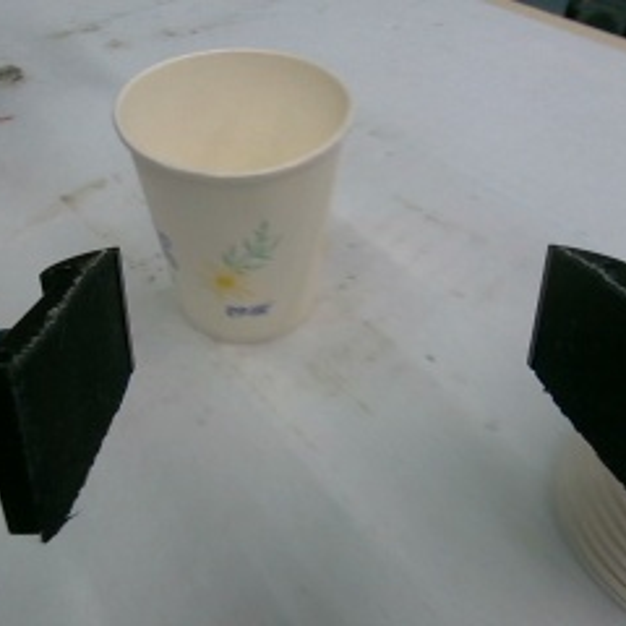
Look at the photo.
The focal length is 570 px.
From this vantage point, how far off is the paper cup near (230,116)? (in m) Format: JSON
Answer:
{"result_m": 0.195}
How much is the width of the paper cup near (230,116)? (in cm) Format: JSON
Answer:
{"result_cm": 5.6}
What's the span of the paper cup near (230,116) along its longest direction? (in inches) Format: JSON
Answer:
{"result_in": 3.7}
